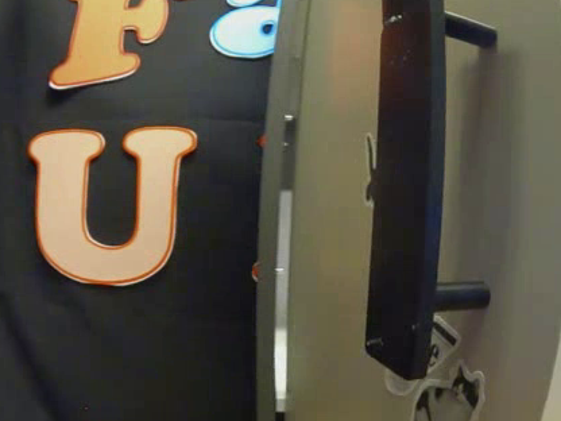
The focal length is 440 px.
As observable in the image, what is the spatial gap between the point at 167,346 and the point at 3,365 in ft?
1.18

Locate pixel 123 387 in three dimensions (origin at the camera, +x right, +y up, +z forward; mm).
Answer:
(-311, -368, 718)

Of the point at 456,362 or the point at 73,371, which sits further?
the point at 73,371

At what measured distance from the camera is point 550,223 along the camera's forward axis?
0.11 m

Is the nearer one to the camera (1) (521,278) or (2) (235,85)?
(1) (521,278)

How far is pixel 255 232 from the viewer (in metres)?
0.74

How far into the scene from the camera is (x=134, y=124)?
726 mm

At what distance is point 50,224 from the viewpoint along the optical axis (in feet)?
2.30

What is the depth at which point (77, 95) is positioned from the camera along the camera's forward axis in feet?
2.36

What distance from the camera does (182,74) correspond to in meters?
0.74

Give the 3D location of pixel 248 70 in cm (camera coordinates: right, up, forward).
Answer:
(-6.3, 29.1, 75.3)

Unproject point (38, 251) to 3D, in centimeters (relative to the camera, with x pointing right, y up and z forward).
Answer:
(-45.1, -7.0, 70.7)

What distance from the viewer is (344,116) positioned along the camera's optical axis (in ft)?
0.84

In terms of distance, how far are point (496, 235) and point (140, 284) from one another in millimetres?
690

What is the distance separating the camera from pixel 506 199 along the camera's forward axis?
125mm

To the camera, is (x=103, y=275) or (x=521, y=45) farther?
(x=103, y=275)

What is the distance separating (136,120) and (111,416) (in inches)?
24.89

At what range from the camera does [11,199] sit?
2.311 ft

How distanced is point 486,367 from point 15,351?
86.8cm

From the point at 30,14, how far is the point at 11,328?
72.8 cm

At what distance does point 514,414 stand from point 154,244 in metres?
0.68
